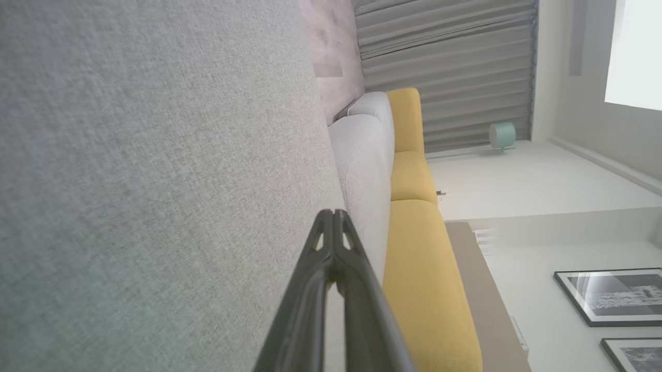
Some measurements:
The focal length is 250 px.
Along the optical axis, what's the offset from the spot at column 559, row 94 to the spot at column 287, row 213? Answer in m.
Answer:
-2.75 metres
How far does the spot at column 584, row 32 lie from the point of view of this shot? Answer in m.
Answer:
2.49 metres
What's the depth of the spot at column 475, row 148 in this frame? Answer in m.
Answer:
3.47 metres
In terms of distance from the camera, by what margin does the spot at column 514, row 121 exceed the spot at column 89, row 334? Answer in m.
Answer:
3.15 metres
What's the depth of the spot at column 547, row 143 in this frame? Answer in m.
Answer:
3.09 metres
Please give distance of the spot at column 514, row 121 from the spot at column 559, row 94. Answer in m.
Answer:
0.55 metres
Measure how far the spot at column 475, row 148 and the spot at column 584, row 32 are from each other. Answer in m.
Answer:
1.61 metres
